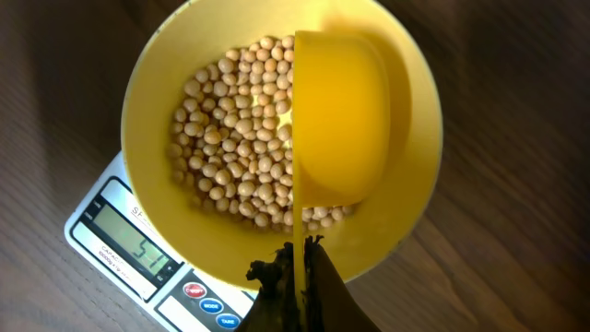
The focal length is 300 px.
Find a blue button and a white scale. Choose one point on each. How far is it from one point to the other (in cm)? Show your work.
Blue button: at (209, 304), depth ≈ 19.3 cm
White scale: at (191, 302), depth ≈ 19.5 cm
Gap across the image ≈ 1.2 cm
Depth gap = 19.5 − 19.3 = 0.2 cm
Total distance = √(gap across the image² + depth gap²) = √(1.2² + 0.2²) = 1.2 cm
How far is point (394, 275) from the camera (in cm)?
20.1
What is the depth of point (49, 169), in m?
0.197
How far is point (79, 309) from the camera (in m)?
0.210
